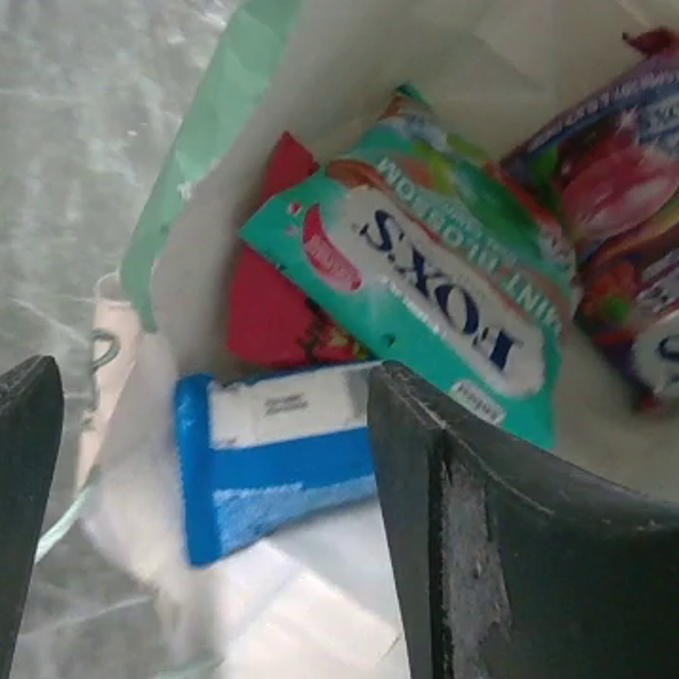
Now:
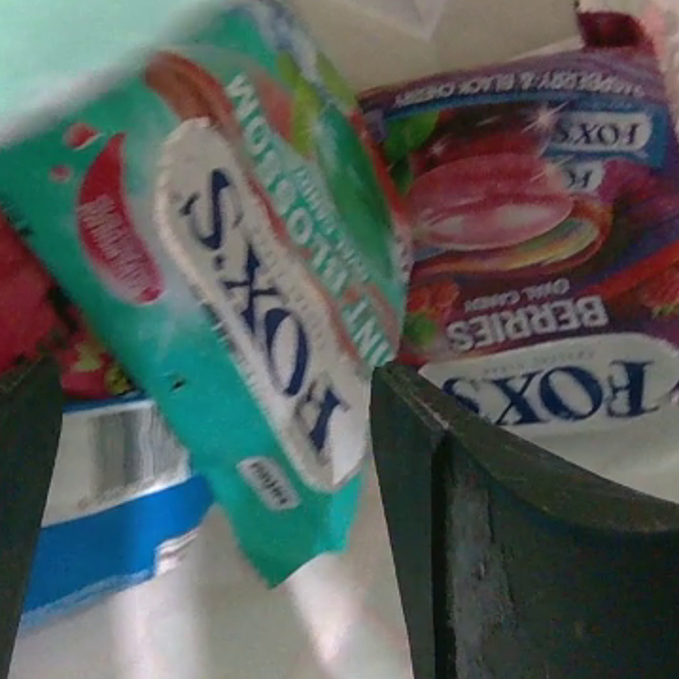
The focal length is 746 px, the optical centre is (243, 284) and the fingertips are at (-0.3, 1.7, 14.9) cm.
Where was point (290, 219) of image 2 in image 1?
[444, 233]
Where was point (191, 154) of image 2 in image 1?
[360, 204]
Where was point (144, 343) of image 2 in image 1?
[361, 316]
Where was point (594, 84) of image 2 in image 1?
[651, 82]
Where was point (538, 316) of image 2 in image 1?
out of view
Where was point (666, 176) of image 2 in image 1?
out of view
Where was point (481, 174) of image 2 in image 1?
[603, 175]
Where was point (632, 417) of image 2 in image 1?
out of view
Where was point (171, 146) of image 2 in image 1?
[346, 202]
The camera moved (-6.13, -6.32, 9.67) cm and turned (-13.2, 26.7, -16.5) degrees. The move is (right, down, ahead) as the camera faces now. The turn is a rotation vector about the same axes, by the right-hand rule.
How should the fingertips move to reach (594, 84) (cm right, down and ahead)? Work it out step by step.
Match in image 1: (651, 82)
Lens distortion: small
Without the rotation = (651, 82) rotated by (13.2, -26.7, 16.5) degrees = (345, -1)
Shift in x = 345 - 594 = -249 px
Pixels from centre = 345 - 243 = 102 px
Depth = (focal length · move right - pixels from centre · move ahead) / shift = (746 · (-6.13) - 102 · 9.67) / (-249) = (-4572.98 - 986.34) / (-249) = -5559.32 / (-249) = 22.3 cm
Right of the camera = (x - centre x) · depth / focal length = (594 - 243) · 22.3 / 746 = 10.5 cm
Down from the camera = (y - centre y) · depth / focal length = (84 - 284) · 22.3 / 746 = -6.0 cm
From the fingertips = (right, down, depth) - fingertips = (10.5, -6.0, 22.3) - (-0.3, 1.7, 14.9) = (10.8, -7.7, 7.4) cm
Would the fingertips close on that exact spot? no
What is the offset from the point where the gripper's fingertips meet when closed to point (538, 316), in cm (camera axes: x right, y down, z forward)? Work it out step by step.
Match in image 1: out of view, so can't triangulate
Depth ≈ 25.3 cm
Right of the camera = (x - centre x) · depth / focal length = (538 - 243) · 25.3 / 746 = 10.0 cm
Down from the camera = (y - centre y) · depth / focal length = (316 - 284) · 25.3 / 746 = 1.1 cm
From the fingertips = (right, down, depth) - fingertips = (10.0, 1.1, 25.3) - (-0.3, 1.7, 14.9) = (10.3, -0.6, 10.4) cm
Would the fingertips close on that exact spot? no
